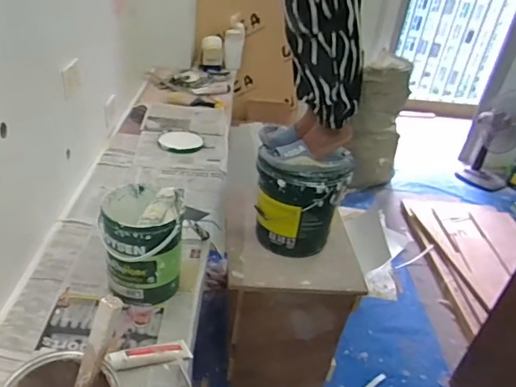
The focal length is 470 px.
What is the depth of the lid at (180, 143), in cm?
178.6
